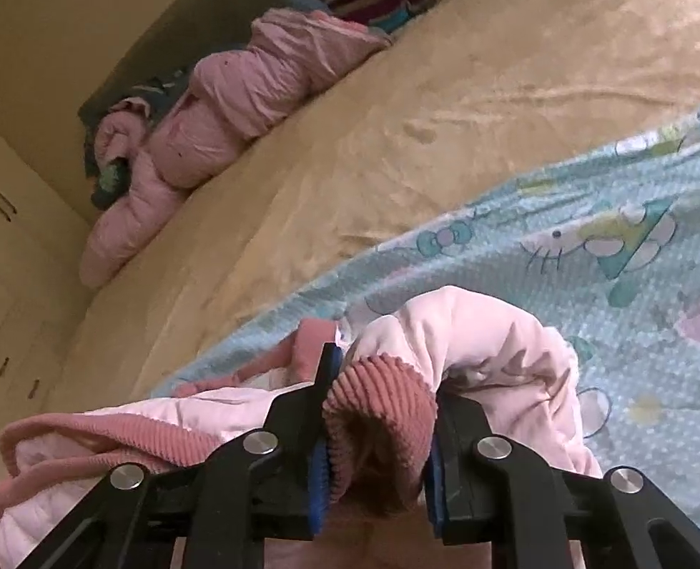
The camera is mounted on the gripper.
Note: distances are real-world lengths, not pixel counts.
**Question:** How far do you reckon the point at (422, 412) is from the point at (80, 22)? Answer in a sentence.
**Answer:** The straight-line distance between the point at (422, 412) and the point at (80, 22) is 2443 mm.

**Question:** How far do you reckon the point at (48, 149) is from the point at (300, 171)? Answer in a sentence.
**Answer:** The straight-line distance between the point at (48, 149) and the point at (300, 171) is 2302 mm.

**Question:** How far do you reckon the point at (629, 168) is from the point at (620, 93)? Answer in a sentence.
**Answer:** The straight-line distance between the point at (629, 168) and the point at (620, 93) is 134 mm.

**Question:** Are the camera and the point at (300, 171) less than 470 mm apart?
**Answer:** No

**Question:** Please tell me whether the point at (189, 126) or the point at (422, 412) is farther from the camera. Answer in a sentence.
**Answer:** Of the point at (189, 126) and the point at (422, 412), the camera is farther from the point at (189, 126).

**Question:** camera to the point at (48, 149) distance pls
Answer in a sentence.
**Answer:** Seen from the camera, the point at (48, 149) lies at a depth of 2116 mm.

**Question:** Depth of the point at (620, 93) from the viewer? Answer in a sentence.
**Answer:** The distance between the lens and the point at (620, 93) is 347 mm.

**Question:** The point at (629, 168): more than 200 mm from the lens or not?
**Answer:** Yes

